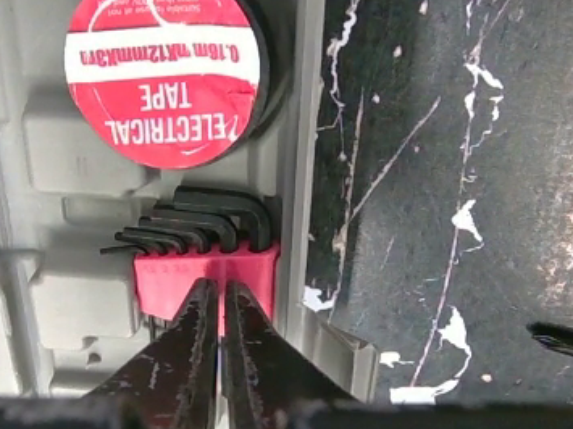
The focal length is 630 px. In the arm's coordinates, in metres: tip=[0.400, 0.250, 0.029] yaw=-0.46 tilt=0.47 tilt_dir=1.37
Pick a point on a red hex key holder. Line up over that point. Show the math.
Red hex key holder: at (178, 268)
Spot straight below the gripper: (223, 300)
Offset right in the image ≈ -0.011 m
Offset up in the image ≈ 0.006 m
Image right, in the arm's axes = (cos(yaw), sin(yaw)) = (cos(-0.46), sin(-0.46)) = (0.896, -0.444)
Image up, in the arm's axes = (-sin(yaw), cos(yaw)) = (0.444, 0.896)
Move = offset right × image right + offset up × image up = -0.011 × (0.896, -0.444) + 0.006 × (0.444, 0.896) = (-0.007, 0.010) m
Target = tip + move = (0.400, 0.250) + (-0.007, 0.010) = (0.393, 0.260) m
Length of the move = √((-0.007)² + 0.010²) = 0.012 m
Lined up before moving (within 0.02 m)? 0.012 < 0.02, so yes
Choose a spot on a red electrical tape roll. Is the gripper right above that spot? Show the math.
Red electrical tape roll: at (163, 63)
Spot straight below the gripper: (223, 300)
Offset right in the image ≈ -0.011 m
Offset up in the image ≈ 0.055 m
Image right, in the arm's axes = (cos(yaw), sin(yaw)) = (cos(-0.46), sin(-0.46)) = (0.896, -0.444)
Image up, in the arm's axes = (-sin(yaw), cos(yaw)) = (0.444, 0.896)
Move = offset right × image right + offset up × image up = -0.011 × (0.896, -0.444) + 0.055 × (0.444, 0.896) = (0.015, 0.054) m
Target = tip + move = (0.400, 0.250) + (0.015, 0.054) = (0.415, 0.304) m
Length of the move = √(0.015² + 0.054²) = 0.056 m
Lined up (within 0.02 m)? 0.056 ≥ 0.02, so no
